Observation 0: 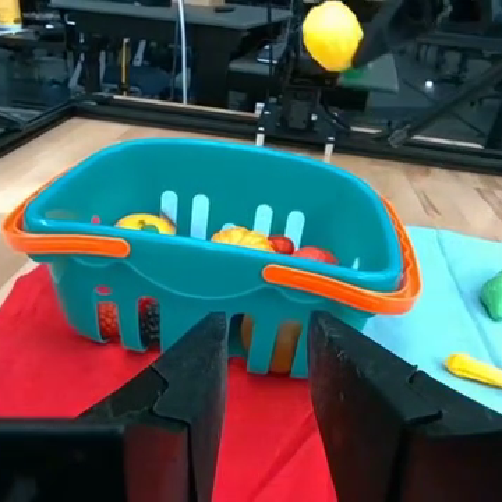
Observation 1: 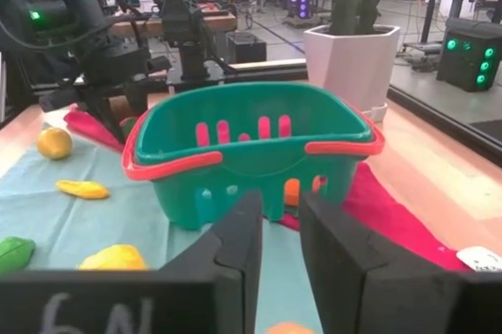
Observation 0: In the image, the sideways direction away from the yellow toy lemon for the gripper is left.
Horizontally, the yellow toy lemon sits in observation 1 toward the left.
